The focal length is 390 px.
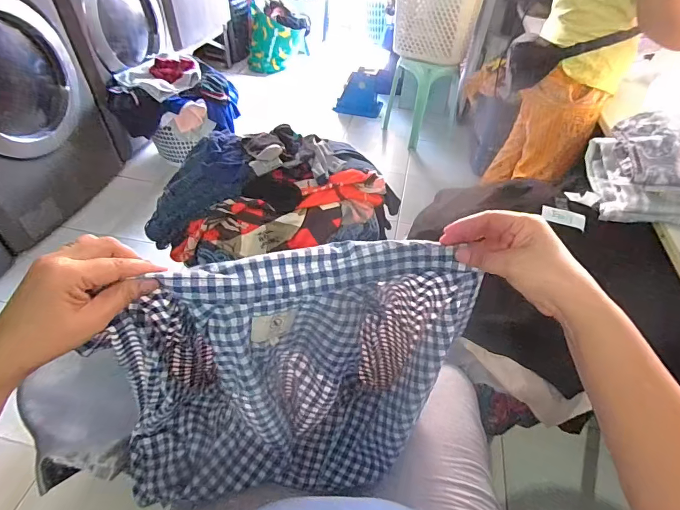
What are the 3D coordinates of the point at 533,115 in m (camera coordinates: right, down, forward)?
(0.575, -0.415, 1.155)

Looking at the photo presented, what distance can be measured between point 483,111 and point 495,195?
1.196m

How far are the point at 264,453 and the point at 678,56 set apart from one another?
1.428 meters

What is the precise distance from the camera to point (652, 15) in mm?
887

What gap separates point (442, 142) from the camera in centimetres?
215.0

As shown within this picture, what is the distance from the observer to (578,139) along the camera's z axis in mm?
1080

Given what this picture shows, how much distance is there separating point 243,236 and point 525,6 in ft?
5.887

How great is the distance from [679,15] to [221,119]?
161.8cm

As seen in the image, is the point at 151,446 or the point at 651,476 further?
the point at 151,446

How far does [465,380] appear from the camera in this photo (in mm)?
681

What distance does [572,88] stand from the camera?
1012mm

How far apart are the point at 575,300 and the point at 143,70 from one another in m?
2.035

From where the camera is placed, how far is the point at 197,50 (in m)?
2.526

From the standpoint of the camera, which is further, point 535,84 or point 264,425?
point 535,84

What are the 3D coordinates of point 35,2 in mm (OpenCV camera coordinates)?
(-1115, -924, 1445)

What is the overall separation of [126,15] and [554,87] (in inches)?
79.78

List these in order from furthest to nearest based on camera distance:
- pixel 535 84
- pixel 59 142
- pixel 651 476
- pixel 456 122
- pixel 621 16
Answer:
pixel 456 122 > pixel 59 142 > pixel 535 84 > pixel 621 16 > pixel 651 476

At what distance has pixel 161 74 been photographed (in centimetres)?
174.0

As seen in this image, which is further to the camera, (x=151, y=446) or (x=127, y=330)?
(x=151, y=446)

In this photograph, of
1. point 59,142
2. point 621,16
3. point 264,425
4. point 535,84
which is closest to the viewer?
point 264,425

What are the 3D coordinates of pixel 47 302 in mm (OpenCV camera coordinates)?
(-219, 35, 293)

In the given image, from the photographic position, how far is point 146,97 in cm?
168.6

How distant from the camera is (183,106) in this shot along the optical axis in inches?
67.08
